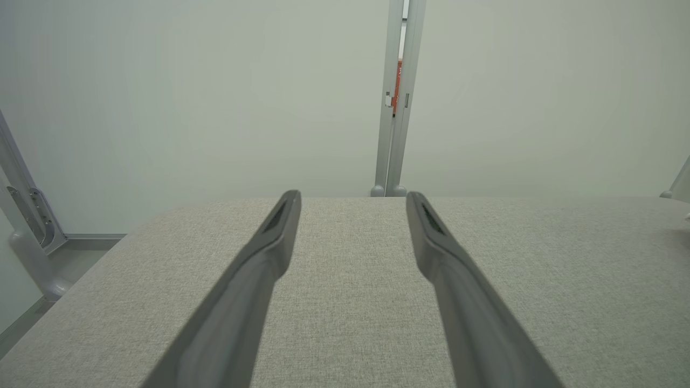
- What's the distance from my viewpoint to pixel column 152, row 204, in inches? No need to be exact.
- 30 in
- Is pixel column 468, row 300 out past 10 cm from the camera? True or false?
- False
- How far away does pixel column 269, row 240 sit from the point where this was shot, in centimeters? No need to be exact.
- 8 cm
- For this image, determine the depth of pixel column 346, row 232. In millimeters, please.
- 354 mm
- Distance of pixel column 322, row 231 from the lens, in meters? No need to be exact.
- 0.36 m
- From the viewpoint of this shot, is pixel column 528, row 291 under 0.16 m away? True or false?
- False
